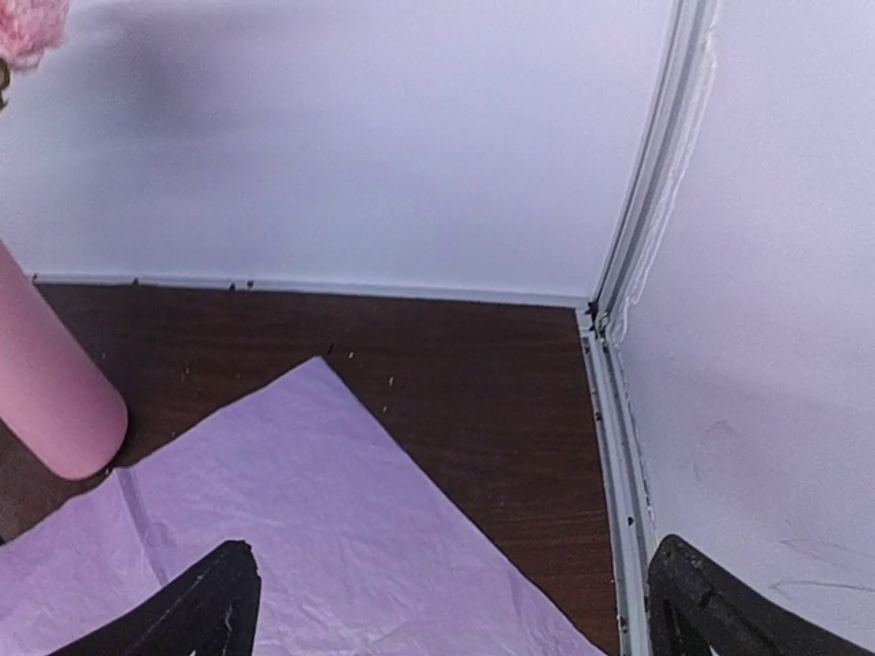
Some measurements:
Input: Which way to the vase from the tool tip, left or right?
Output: Left.
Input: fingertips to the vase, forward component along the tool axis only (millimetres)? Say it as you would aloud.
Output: One hundred ninety-nine millimetres.
